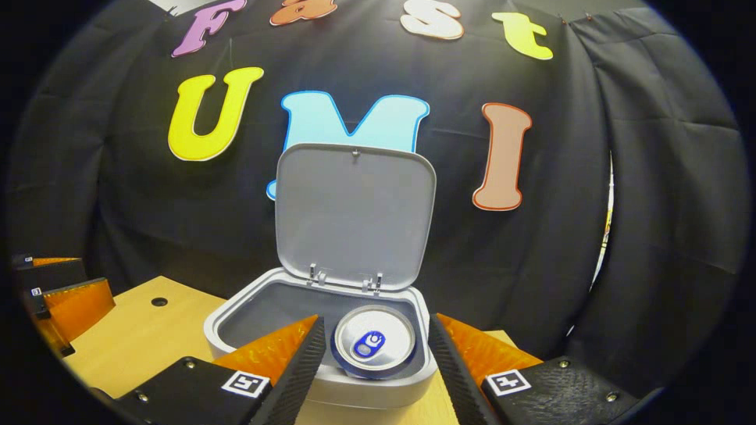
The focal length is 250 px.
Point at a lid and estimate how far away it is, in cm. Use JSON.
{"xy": [354, 191], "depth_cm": 28.3}
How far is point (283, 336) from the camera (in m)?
0.115
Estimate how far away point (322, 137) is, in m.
0.486
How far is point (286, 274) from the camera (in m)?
0.321
